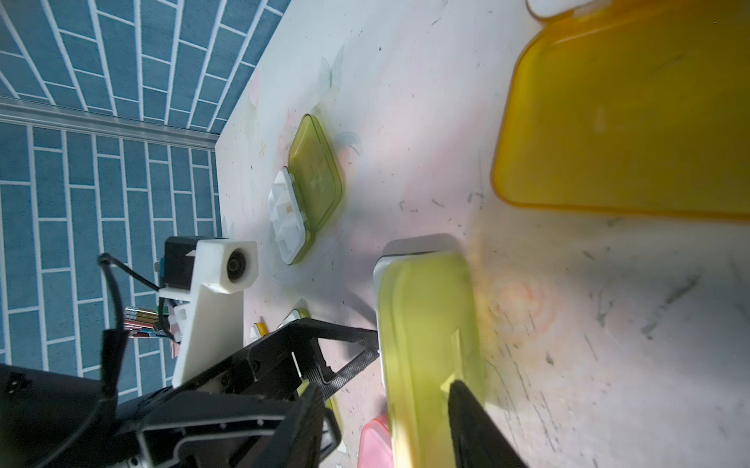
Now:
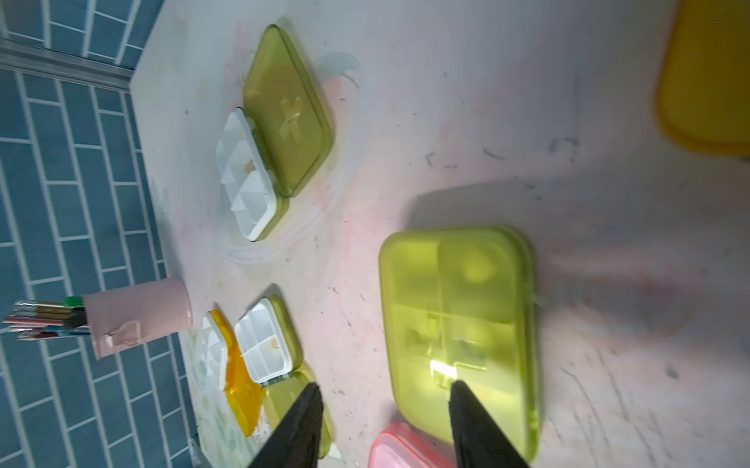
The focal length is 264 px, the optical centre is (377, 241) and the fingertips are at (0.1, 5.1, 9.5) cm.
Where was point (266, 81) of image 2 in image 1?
[303, 149]
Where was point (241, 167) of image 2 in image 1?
[284, 209]
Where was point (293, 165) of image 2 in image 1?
[318, 208]
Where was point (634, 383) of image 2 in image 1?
[529, 369]
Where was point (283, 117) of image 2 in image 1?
[313, 173]
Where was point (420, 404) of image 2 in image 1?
[404, 396]
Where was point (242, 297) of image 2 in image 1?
[280, 310]
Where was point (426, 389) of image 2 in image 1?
[408, 384]
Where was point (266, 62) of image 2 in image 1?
[303, 136]
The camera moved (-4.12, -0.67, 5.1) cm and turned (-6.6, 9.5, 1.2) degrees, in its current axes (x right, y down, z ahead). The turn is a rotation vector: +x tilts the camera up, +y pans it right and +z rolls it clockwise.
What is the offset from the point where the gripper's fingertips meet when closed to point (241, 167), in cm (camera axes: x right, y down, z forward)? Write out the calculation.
Match in image 1: (284, 209)
Lens distortion: small
Corrected for the turn = (284, 209) rotated by (6.6, -9.5, -1.2) degrees = (227, 176)
Disparity in x = 227 - 241 = -14 px
Pixels from centre = 227 - 377 = -150 px
Depth = (focal length * move right - pixels from centre * move ahead) / disparity = (264 * (-4.12) - (-150) * 5.1) / (-14) = (-1087.68 - (-765)) / (-14) = -322.68 / (-14) = 23.0 cm
Right of the camera ~ -11.9 cm
Down from the camera ~ -6.0 cm
From the fingertips = (right, down, depth) - fingertips = (-11.9, -6.0, 23.0) - (0.1, 5.1, 9.5) = (-12.0, -11.1, 13.5) cm
Would closing now pinch that exact spot? no
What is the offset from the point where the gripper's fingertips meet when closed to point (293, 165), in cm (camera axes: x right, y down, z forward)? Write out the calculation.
Match in image 1: (318, 208)
Lens distortion: small
Corrected for the turn = (318, 208) rotated by (6.6, -9.5, -1.2) degrees = (267, 176)
Disparity in x = 267 - 293 = -26 px
Pixels from centre = 267 - 377 = -110 px
Depth = (focal length * move right - pixels from centre * move ahead) / disparity = (264 * (-4.12) - (-110) * 5.1) / (-26) = (-1087.68 - (-561)) / (-26) = -526.68 / (-26) = 20.3 cm
Right of the camera ~ -6.5 cm
Down from the camera ~ -5.5 cm
From the fingertips = (right, down, depth) - fingertips = (-6.5, -5.5, 20.3) - (0.1, 5.1, 9.5) = (-6.6, -10.6, 10.8) cm
Would closing now pinch that exact spot? no
